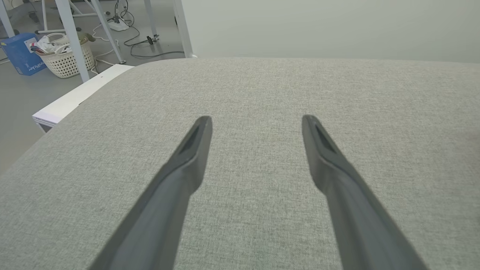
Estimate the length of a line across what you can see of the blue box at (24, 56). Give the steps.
Physical size: about 22.4 cm
Endpoints: (16, 35), (31, 75)
Size in the image = sqrt((31 - 16)^2 + (75 - 35)^2) = 43 px
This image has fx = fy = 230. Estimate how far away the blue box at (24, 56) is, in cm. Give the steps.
Depth = focal length * physical size / size in the image = 230 * 22.4 / 43 = 119.8 cm
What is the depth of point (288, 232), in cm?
16.2
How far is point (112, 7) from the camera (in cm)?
233.4
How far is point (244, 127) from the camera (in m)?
0.25
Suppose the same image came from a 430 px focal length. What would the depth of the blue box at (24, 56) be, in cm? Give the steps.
Depth = focal length * physical size / size in the image = 430 * 22.4 / 43 = 224.0 cm
